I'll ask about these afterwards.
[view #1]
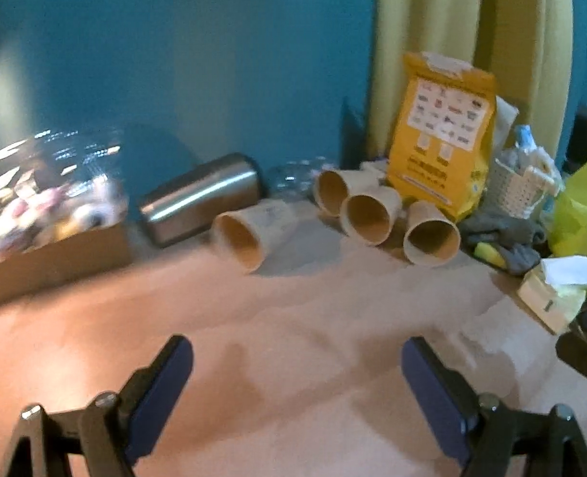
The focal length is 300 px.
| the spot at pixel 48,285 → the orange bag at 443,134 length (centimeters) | 57.9 |
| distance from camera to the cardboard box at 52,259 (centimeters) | 26.5 |
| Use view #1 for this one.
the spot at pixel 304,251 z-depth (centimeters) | 37.5 |
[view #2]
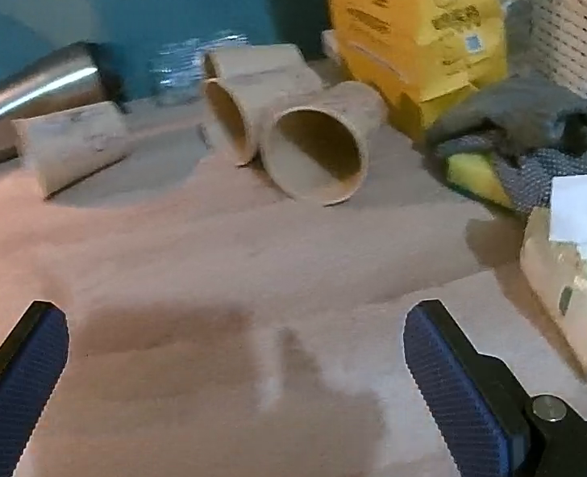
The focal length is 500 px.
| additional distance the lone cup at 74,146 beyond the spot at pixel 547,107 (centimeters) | 11.3 |
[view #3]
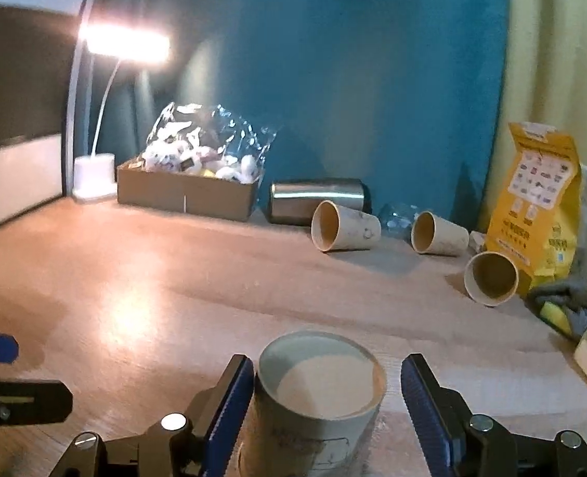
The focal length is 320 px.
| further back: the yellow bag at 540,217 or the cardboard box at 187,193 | cardboard box |
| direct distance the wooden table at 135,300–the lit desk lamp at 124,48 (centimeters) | 45.3 |
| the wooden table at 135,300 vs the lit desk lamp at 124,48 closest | wooden table |
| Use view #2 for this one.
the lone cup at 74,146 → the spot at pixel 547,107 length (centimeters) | 34.1 |
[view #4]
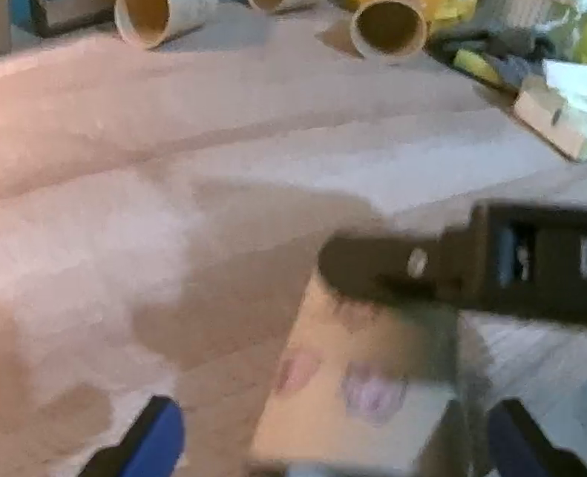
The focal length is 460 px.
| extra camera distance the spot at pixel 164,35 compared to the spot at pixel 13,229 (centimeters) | 16.0 |
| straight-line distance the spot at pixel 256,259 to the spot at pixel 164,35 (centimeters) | 26.3 |
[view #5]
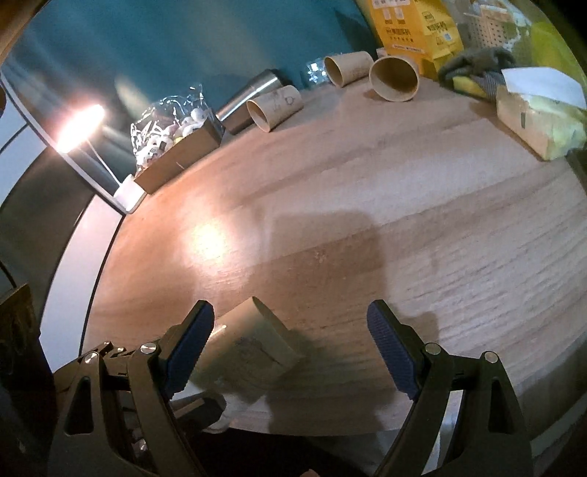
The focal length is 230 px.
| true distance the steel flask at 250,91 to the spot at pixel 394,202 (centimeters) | 38.5 |
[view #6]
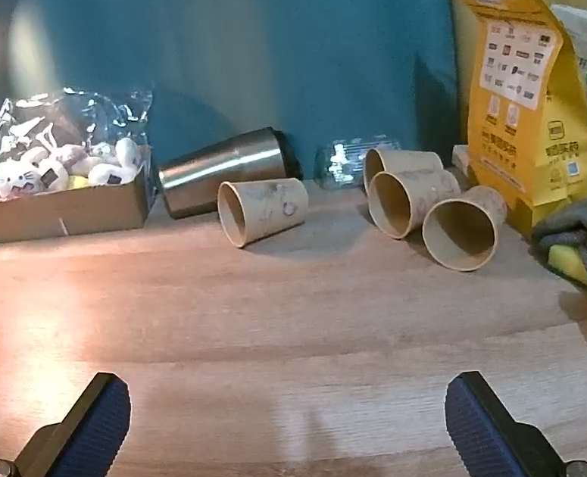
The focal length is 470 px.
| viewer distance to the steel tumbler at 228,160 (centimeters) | 55.7 |
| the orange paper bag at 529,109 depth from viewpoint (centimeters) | 40.3 |
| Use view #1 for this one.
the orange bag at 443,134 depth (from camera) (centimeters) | 37.4 |
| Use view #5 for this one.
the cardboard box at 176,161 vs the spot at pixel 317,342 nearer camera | spot at pixel 317,342 |
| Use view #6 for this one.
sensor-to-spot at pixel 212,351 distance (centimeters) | 36.4 |
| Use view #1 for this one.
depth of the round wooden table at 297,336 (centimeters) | 26.8 |
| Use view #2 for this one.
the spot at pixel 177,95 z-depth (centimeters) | 48.7 |
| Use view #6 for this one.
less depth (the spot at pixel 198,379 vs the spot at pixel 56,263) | spot at pixel 198,379 |
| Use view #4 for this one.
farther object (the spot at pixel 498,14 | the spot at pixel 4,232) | spot at pixel 498,14 |
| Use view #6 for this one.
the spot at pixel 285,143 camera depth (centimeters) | 57.5 |
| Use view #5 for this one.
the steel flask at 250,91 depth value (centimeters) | 38.6 |
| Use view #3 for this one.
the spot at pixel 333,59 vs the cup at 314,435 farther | spot at pixel 333,59 |
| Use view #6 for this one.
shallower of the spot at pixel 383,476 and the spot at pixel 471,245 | spot at pixel 383,476 |
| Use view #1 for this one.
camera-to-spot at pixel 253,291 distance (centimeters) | 31.3 |
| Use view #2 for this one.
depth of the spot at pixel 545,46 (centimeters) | 33.7 |
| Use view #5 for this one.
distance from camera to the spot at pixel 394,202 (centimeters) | 17.6 |
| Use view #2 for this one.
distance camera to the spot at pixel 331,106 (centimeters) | 30.5 |
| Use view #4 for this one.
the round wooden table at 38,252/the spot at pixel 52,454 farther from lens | round wooden table at 38,252 |
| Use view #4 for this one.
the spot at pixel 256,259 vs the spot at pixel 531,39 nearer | spot at pixel 256,259 |
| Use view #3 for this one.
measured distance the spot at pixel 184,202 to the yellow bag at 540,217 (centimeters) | 55.8 |
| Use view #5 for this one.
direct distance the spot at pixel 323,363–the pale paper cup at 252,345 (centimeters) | 5.2 |
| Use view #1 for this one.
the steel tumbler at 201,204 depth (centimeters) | 35.8 |
